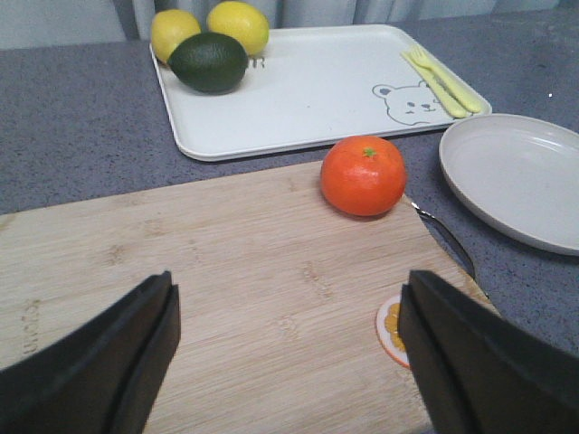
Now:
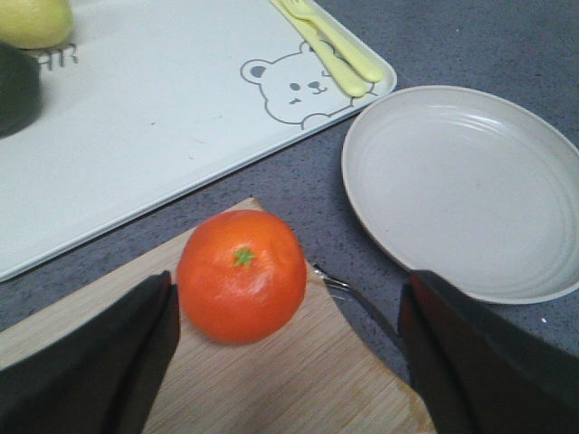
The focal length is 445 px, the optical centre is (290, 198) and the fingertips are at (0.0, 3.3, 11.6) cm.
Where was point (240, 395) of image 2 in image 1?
[348, 243]
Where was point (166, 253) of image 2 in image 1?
[309, 167]
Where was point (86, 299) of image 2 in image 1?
[261, 176]
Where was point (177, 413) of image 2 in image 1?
[307, 241]
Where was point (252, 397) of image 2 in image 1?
[356, 247]
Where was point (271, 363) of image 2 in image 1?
[372, 234]
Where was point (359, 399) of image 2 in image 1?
[429, 267]
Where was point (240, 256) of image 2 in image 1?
[367, 152]
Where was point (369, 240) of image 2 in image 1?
[453, 197]
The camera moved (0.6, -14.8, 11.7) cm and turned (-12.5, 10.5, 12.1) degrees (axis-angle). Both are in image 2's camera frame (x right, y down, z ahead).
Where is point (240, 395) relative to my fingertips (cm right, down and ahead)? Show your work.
In image 1: (348, 243)
Lens distortion: small
Corrected for the turn = (348, 243) rotated by (12.5, -10.5, -12.1) degrees = (264, 141)
Disparity in y = 141 − 395 = -254 px
Pixels from centre = 141 − 198 = -57 px
Depth = (focal length × move down − pixels from centre × move ahead) / disparity = (445 × (-14.8) − (-57) × 11.7) / (-254) = (-6586 − (-666.9)) / (-254) = -5919.1 / (-254) = 23.3 cm
Right of the camera = (x − centre x) × depth / focal length = (240 − 290) × 23.3 / 445 = -2.6 cm
Down from the camera = (y − centre y) × depth / focal length = (395 − 198) × 23.3 / 445 = 10.3 cm
Offset = (right, down, depth) − fingertips = (-2.6, 10.3, 23.3) − (0.0, 3.3, 11.6) = (-2.6, 7.0, 11.7) cm
Between the fingers? no
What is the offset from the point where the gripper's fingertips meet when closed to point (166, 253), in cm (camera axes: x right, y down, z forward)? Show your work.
In image 1: (309, 167)
Lens distortion: small
Corrected for the turn = (309, 167) rotated by (12.5, -10.5, -12.1) degrees = (208, 71)
Disparity in y = 71 − 253 = -182 px
Pixels from centre = 71 − 198 = -127 px
Depth = (focal length × move down − pixels from centre × move ahead) / disparity = (445 × (-14.8) − (-127) × 11.7) / (-182) = (-6586 − (-1485.9)) / (-182) = -5100.1 / (-182) = 28.0 cm
Right of the camera = (x − centre x) × depth / focal length = (166 − 290) × 28.0 / 445 = -7.8 cm
Down from the camera = (y − centre y) × depth / focal length = (253 − 198) × 28.0 / 445 = 3.5 cm
Offset = (right, down, depth) − fingertips = (-7.8, 3.5, 28.0) − (0.0, 3.3, 11.6) = (-7.8, 0.2, 16.4) cm
Between the fingers? no
